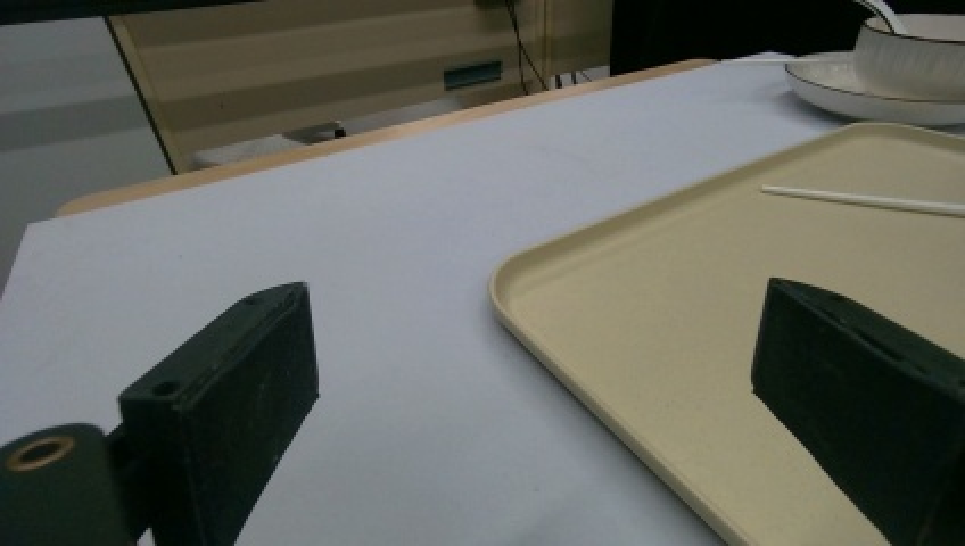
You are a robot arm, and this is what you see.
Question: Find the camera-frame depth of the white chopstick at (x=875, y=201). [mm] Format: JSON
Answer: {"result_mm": 297}

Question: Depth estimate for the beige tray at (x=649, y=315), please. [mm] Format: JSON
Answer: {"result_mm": 226}

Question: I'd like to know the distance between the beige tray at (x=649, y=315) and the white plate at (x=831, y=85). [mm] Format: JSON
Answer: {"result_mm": 396}

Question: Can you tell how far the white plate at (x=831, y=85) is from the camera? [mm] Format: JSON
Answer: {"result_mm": 460}

